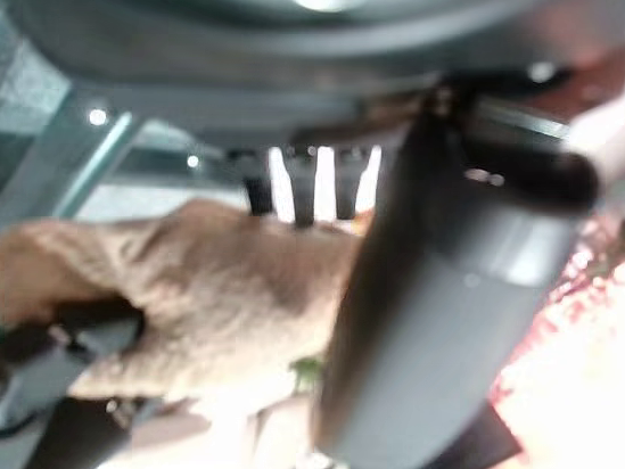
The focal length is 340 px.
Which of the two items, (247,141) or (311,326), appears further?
(311,326)

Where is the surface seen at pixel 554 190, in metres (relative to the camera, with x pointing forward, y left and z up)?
(0.046, -0.034, 0.006)

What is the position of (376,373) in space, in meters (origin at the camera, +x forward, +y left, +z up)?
(0.064, -0.012, -0.027)

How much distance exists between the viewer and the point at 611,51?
4.6cm

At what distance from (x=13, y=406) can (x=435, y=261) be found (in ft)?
0.515

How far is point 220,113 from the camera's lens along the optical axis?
65 millimetres

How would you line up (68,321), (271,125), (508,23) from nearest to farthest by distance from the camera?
(508,23), (271,125), (68,321)

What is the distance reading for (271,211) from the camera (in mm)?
157

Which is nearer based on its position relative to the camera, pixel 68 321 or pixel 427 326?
pixel 427 326

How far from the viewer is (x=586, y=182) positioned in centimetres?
4.8

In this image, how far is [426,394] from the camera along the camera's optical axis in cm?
6.3

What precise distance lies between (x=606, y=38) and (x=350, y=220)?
0.383ft

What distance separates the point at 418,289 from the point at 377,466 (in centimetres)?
5.3

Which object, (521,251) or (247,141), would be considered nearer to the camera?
(521,251)

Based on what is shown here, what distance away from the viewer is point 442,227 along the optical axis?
0.048 metres

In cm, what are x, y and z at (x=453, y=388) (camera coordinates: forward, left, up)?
(6.1, -2.6, -2.9)

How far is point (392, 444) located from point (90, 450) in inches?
7.50

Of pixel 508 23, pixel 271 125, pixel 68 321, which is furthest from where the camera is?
pixel 68 321

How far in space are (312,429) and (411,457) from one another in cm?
2.6

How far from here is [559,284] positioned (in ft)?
0.169

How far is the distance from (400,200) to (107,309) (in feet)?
0.481

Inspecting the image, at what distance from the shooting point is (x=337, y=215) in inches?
5.86

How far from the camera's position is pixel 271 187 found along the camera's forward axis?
5.33 inches
